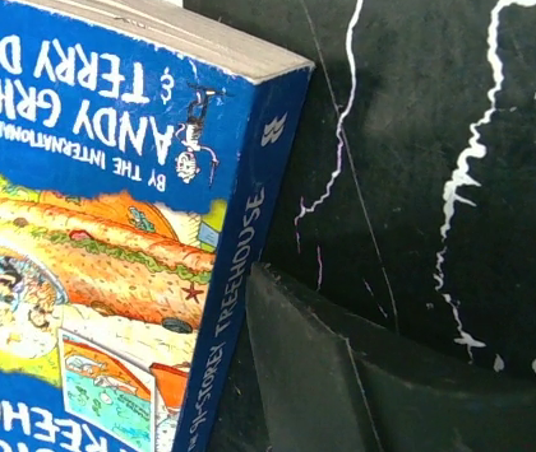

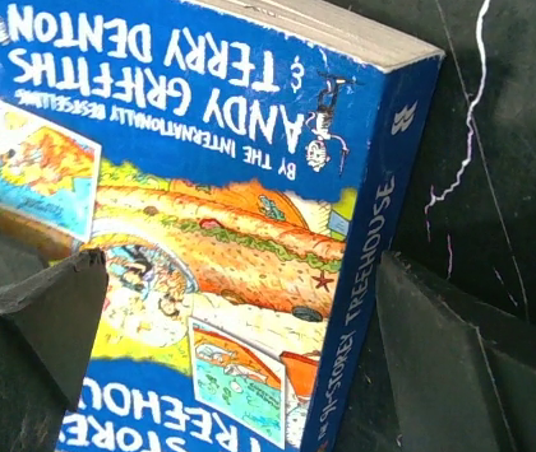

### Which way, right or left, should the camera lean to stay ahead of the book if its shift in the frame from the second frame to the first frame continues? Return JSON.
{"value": "left"}

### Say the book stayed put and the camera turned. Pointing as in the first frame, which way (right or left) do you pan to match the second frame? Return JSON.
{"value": "left"}

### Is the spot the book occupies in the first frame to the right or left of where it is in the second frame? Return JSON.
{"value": "left"}

